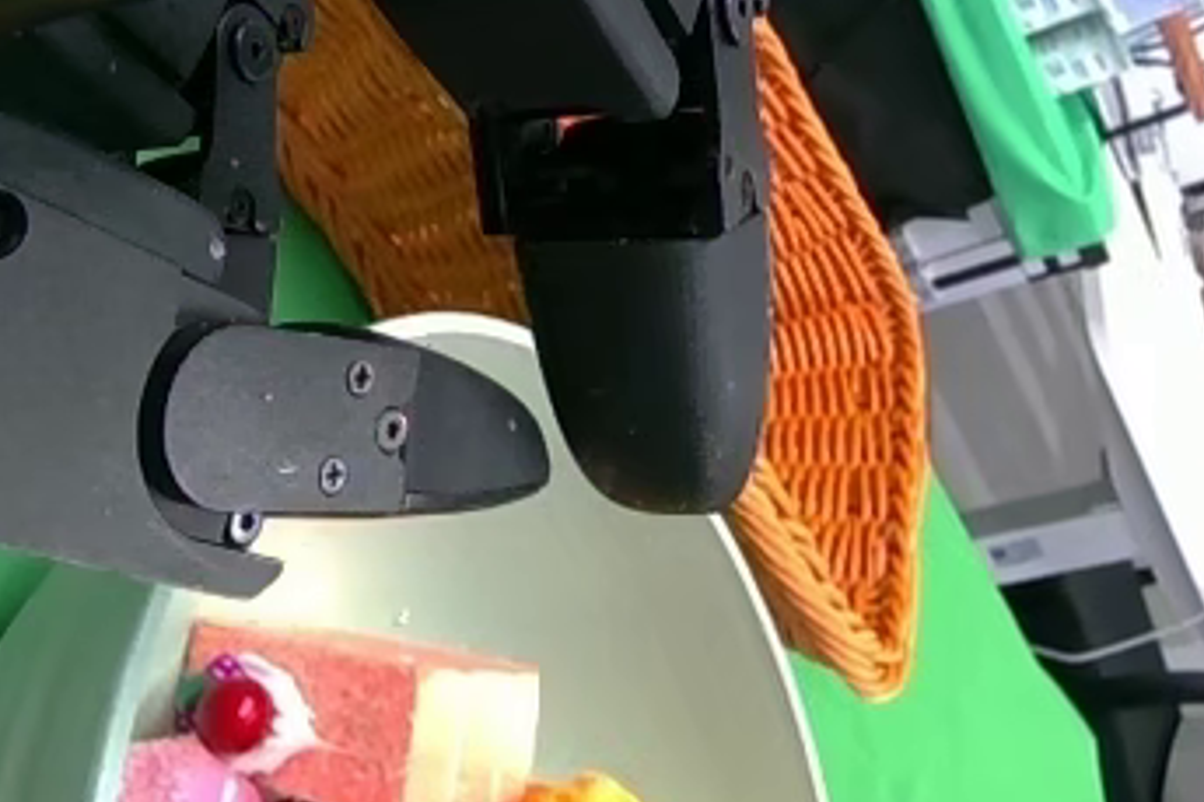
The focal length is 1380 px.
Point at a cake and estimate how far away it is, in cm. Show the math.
Location: (386, 733)
Edges: (206, 697), (529, 761)
Apparent size = √((529 − 206)² + (761 − 697)²) = 329 px
Actual size ≈ 6.6 cm
Distance from the camera = focal length × actual size / apparent size = 1380 × 6.6 / 329 = 27.7 cm
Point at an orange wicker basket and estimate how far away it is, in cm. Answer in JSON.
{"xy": [855, 513], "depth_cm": 45.8}
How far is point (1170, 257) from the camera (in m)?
1.62
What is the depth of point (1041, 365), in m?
1.24
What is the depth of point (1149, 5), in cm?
97.6
